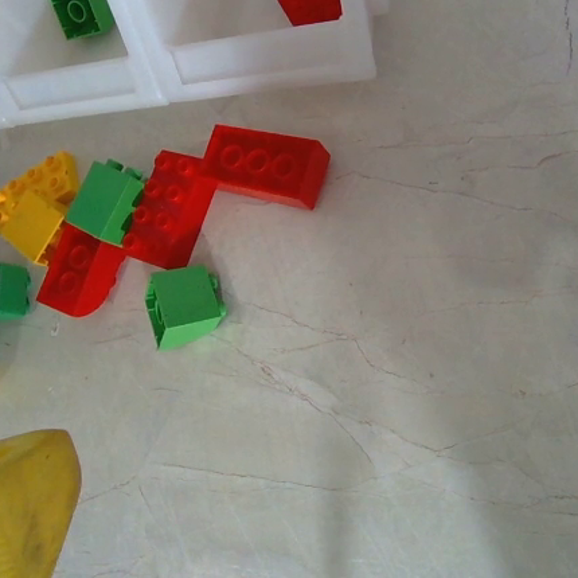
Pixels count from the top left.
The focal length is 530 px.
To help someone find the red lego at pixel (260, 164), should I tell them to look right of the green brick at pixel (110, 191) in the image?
yes
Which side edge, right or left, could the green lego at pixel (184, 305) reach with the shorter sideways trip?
left
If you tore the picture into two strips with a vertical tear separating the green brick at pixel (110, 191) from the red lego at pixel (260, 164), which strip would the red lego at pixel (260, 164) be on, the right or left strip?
right
